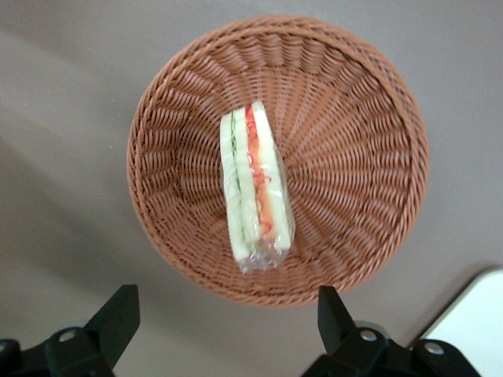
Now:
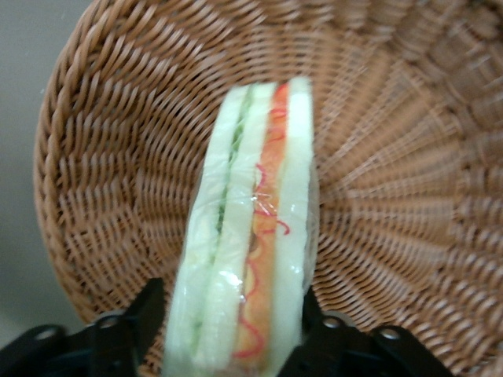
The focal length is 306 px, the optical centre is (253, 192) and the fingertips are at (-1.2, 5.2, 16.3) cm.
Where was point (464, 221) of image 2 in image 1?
[374, 152]
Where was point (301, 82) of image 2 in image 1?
[257, 104]
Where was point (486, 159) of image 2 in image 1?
[371, 116]
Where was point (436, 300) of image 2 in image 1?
[372, 202]
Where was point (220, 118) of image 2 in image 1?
[221, 134]
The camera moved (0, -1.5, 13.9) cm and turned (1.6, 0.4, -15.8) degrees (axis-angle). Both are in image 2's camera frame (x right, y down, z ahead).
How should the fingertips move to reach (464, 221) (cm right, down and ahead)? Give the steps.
In image 1: (374, 152)
Lens distortion: small
Without the rotation = (374, 152) rotated by (-1.6, -0.4, 15.8) degrees = (376, 195)
Parallax in x = 376 − 464 = -88 px
Pixels from centre = 376 − 253 = 123 px
Depth = (focal length × move right − pixels from centre × move ahead) / parallax = (306 × 0 − 123 × 13.9) / (-88) = (0 − 1709.7) / (-88) = -1709.7 / (-88) = 19.4 cm
Right of the camera = (x − centre x) × depth / focal length = (464 − 253) × 19.4 / 306 = 13.4 cm
Down from the camera = (y − centre y) × depth / focal length = (221 − 192) × 19.4 / 306 = 1.8 cm
From the fingertips = (right, down, depth) − fingertips = (13.4, 1.8, 19.4) − (-1.2, 5.2, 16.3) = (14.6, -3.4, 3.1) cm
Would the fingertips close on that exact spot? no
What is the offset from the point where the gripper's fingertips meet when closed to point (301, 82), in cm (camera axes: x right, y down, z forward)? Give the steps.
In image 1: (257, 104)
Lens distortion: small
Without the rotation = (257, 104) rotated by (-1.6, -0.4, 15.8) degrees = (277, 117)
Parallax in y = 117 − 82 = 35 px
Pixels from centre = 117 − 192 = -75 px
Depth = (focal length × move down − pixels from centre × move ahead) / parallax = (306 × (-1.5) − (-75) × 13.9) / 35 = (-459 − (-1042.5)) / 35 = 583.5 / 35 = 16.7 cm
Right of the camera = (x − centre x) × depth / focal length = (301 − 253) × 16.7 / 306 = 2.6 cm
Down from the camera = (y − centre y) × depth / focal length = (82 − 192) × 16.7 / 306 = -6.0 cm
From the fingertips = (right, down, depth) − fingertips = (2.6, -6.0, 16.7) − (-1.2, 5.2, 16.3) = (3.8, -11.2, 0.4) cm
Would the fingertips close on that exact spot? no
